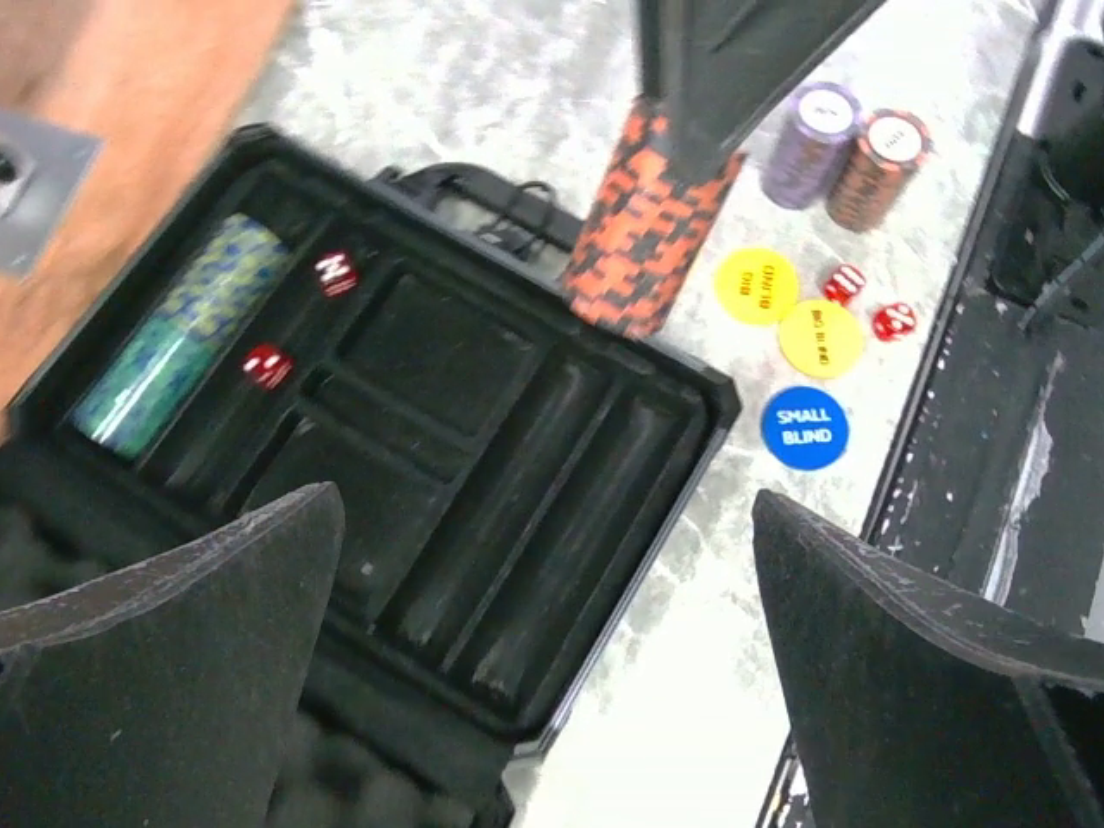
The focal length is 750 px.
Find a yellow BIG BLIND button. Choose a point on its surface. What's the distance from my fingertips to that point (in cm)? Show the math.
Where the fingertips would meet: at (543, 506), depth ≈ 14.9 cm
Yellow BIG BLIND button: at (821, 340), depth ≈ 43.6 cm
Ahead = object depth - fingertip depth = 43.6 - 14.9 = 28.7 cm
Right of the fingertips ≈ 15.1 cm
Down from the fingertips ≈ -6.3 cm
Distance = sqrt(ahead^2 + right^2 + down^2) = sqrt(28.7^2 + 15.1^2 + (-6.3)^2) = 33.0 cm
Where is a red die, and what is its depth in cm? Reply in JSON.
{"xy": [894, 323], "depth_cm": 42.6}
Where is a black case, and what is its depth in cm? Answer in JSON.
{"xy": [513, 456], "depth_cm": 40.8}
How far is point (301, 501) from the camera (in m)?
0.131
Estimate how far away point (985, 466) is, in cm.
41.8
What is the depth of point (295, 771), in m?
0.306
